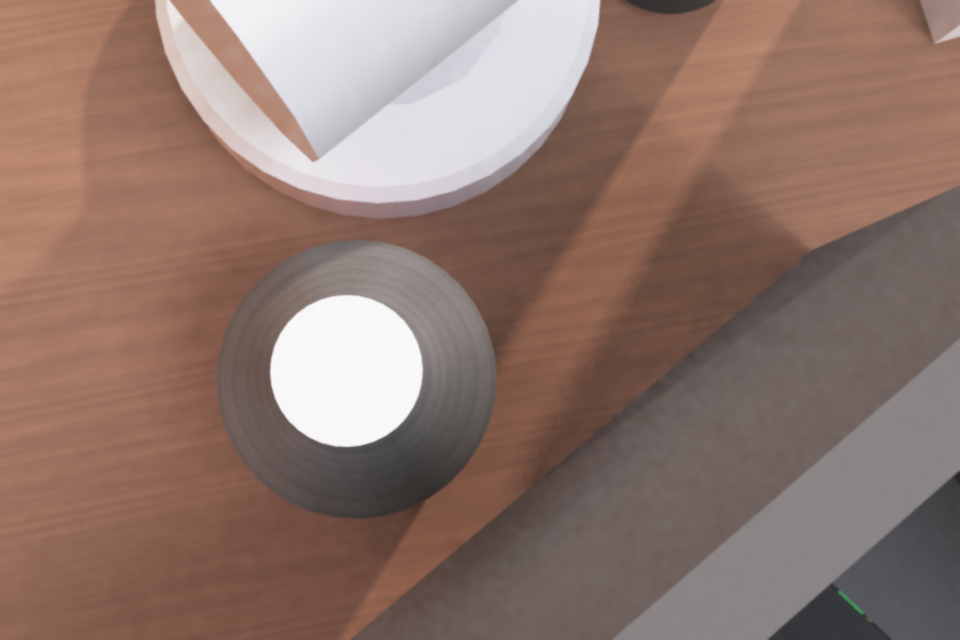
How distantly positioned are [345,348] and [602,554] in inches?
2.64

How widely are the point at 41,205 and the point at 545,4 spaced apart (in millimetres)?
169

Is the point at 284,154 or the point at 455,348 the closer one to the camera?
the point at 455,348

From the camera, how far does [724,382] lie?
0.280m

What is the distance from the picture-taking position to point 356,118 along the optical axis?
0.256m

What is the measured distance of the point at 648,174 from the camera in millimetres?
389

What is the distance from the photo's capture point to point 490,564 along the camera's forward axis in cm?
29.6

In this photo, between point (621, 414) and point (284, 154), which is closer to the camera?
point (284, 154)

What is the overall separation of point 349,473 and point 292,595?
122mm

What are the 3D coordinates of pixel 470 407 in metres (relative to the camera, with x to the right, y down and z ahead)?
(-0.002, 0.020, 0.276)

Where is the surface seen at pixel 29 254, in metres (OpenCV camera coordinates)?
(-0.141, -0.020, 0.377)

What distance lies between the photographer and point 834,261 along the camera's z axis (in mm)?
325

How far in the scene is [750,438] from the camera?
0.206 m

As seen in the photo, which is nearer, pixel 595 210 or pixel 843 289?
pixel 843 289

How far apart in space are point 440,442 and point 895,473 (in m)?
0.127

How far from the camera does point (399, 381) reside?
0.241m

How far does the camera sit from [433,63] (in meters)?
0.260

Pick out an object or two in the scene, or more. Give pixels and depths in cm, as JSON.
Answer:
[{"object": "bottle", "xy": [356, 379], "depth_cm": 24.1}]
